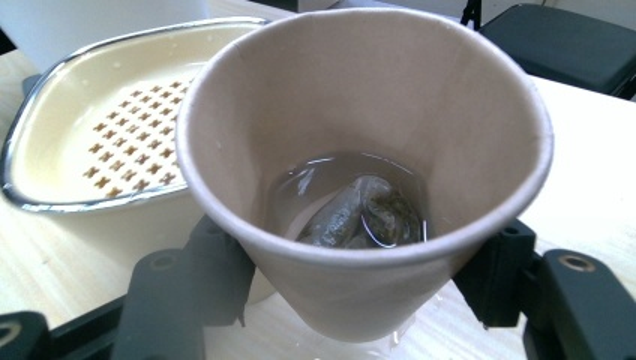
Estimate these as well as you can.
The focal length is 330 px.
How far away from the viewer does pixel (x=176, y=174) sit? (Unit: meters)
0.158 m

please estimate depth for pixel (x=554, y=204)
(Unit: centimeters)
25.2 cm

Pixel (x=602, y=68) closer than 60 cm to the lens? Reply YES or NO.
NO

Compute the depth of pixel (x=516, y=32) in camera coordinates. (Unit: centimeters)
94.5 cm

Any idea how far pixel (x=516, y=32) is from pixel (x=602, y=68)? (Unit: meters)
0.241 m

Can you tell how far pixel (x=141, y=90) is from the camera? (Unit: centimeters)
20.8 cm

